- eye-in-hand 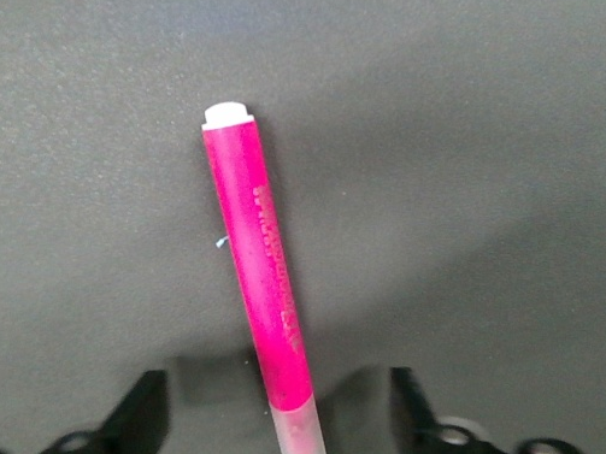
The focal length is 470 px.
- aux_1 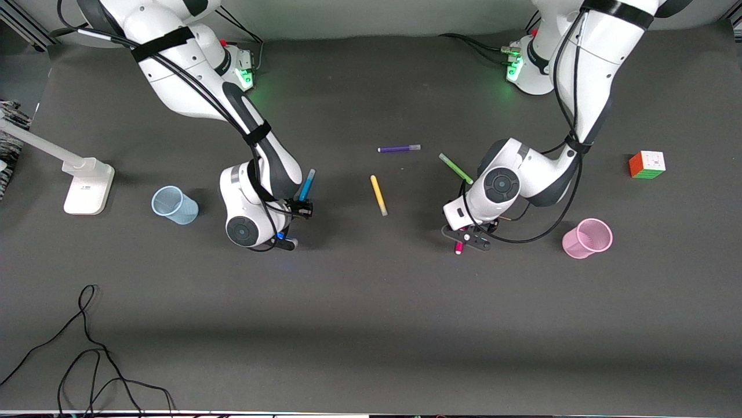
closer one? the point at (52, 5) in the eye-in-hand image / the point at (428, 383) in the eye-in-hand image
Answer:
Going with the point at (52, 5) in the eye-in-hand image.
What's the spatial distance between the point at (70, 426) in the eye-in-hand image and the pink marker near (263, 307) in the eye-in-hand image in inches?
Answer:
Around 3.4 inches.
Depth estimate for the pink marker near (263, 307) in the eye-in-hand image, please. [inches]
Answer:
About 5.8 inches from the camera.
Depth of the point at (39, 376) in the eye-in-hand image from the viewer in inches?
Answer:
6.4 inches, roughly.
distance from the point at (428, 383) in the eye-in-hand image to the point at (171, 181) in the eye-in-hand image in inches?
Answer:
I get 4.5 inches.
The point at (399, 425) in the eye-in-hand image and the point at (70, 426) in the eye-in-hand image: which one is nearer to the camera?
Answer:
The point at (399, 425) in the eye-in-hand image, it seems.
